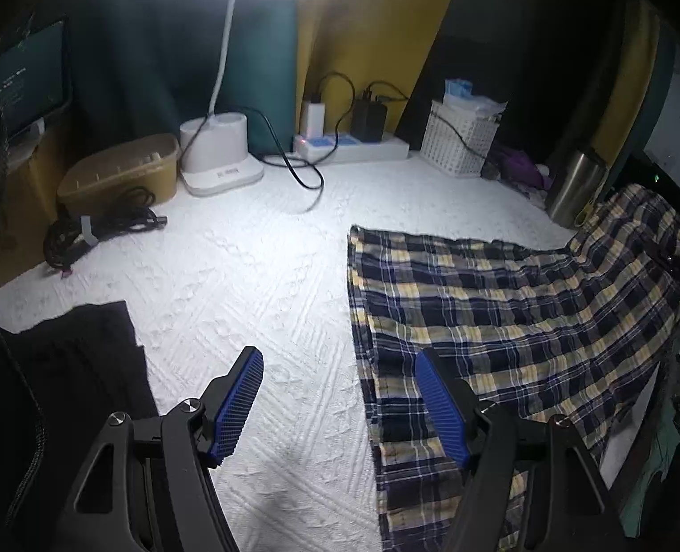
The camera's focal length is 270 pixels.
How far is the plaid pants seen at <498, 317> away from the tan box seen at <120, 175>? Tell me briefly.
39.2 cm or so.
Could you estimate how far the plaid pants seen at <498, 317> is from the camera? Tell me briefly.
Close to 20.7 cm.
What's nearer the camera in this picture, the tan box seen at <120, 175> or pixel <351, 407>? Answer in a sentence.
I'd say pixel <351, 407>.
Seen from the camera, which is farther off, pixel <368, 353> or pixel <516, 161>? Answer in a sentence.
Pixel <516, 161> is further.
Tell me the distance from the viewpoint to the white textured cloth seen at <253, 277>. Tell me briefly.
Close to 21.5 cm.
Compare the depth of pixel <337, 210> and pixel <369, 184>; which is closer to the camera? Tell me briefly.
Pixel <337, 210>, I think.
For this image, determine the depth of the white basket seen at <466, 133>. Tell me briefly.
Estimated at 35.6 cm.
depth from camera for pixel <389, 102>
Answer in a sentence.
Pixel <389, 102> sits about 38.0 cm away.
